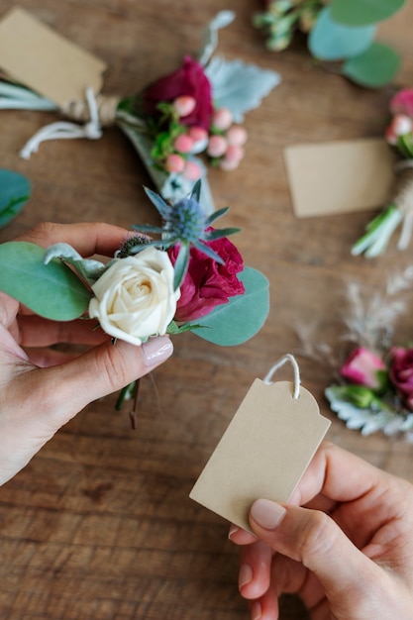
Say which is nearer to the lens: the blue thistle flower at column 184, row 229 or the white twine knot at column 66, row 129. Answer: the blue thistle flower
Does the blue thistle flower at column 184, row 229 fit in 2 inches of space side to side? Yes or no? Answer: yes
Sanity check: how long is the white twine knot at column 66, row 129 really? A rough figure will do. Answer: 2 inches
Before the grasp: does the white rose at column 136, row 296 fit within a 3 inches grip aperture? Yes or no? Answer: yes
